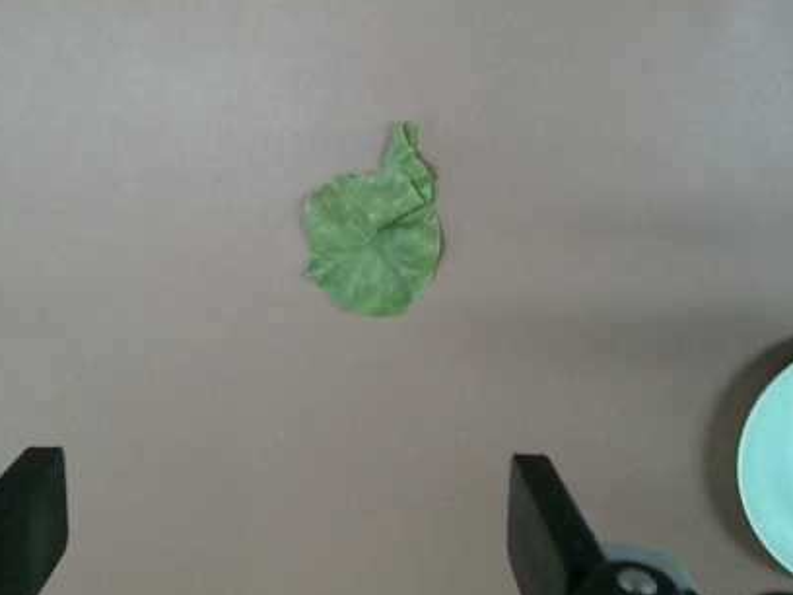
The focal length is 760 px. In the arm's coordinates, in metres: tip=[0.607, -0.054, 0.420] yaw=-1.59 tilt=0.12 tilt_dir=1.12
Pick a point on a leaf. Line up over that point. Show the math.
Leaf: at (376, 236)
Where the gripper would land: (381, 265)
Offset right in the image ≈ -0.003 m
Offset up in the image ≈ 0.023 m
Image right, in the arm's axes = (cos(yaw), sin(yaw)) = (cos(-1.59), sin(-1.59)) = (-0.019, -1.000)
Image up, in the arm's axes = (-sin(yaw), cos(yaw)) = (1.000, -0.019)
Move = offset right × image right + offset up × image up = -0.003 × (-0.019, -1.000) + 0.023 × (1.000, -0.019) = (0.023, 0.003) m
Target = tip + move = (0.607, -0.054) + (0.023, 0.003) = (0.630, -0.051) m
Distance to move = √(0.023² + 0.003²) = 0.023 m
Lined up already (within 0.02 m)? 0.023 ≥ 0.02, so no
